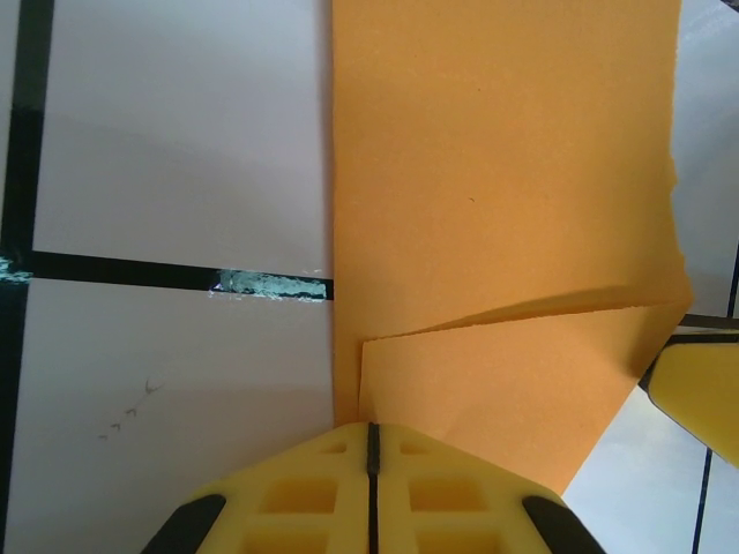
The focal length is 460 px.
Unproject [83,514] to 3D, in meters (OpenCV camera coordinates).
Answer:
(-0.046, 0.038, 0.073)

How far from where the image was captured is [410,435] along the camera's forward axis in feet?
0.275

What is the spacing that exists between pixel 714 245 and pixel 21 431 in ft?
0.616

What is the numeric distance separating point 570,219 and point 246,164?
80mm

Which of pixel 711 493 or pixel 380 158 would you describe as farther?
pixel 711 493

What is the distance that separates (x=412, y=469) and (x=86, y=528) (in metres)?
0.054

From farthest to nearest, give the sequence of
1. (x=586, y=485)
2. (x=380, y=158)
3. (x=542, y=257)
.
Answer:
1. (x=586, y=485)
2. (x=542, y=257)
3. (x=380, y=158)

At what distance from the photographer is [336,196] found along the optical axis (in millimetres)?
87

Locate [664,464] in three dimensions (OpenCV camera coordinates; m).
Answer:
(0.097, 0.060, 0.147)

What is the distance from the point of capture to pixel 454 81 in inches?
3.74

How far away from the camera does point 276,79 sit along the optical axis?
0.081m

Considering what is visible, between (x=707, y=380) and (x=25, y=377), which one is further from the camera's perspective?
(x=707, y=380)

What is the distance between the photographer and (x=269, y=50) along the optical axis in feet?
0.261

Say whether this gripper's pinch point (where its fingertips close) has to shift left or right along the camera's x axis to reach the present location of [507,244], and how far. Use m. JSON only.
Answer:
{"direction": "right", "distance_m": 0.031}

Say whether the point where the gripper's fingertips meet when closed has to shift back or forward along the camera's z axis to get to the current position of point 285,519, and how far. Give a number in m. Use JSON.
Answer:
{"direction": "back", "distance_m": 0.035}

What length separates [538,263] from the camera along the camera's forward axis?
0.109m

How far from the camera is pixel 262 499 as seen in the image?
0.215 ft

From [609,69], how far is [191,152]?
105 millimetres

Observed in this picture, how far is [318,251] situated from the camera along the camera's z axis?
8.7 centimetres

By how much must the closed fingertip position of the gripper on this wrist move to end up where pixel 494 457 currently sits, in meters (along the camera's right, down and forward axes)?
(0.028, 0.008, 0.013)

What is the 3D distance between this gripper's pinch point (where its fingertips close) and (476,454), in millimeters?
26

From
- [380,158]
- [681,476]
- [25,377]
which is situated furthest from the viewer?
[681,476]

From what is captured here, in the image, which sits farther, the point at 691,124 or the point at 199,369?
the point at 691,124

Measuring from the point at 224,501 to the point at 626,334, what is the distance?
11.0cm

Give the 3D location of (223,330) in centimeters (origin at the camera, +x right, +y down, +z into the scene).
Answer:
(-2.5, 0.9, 8.0)

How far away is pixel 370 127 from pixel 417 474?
0.062 meters

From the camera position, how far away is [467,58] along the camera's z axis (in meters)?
0.096
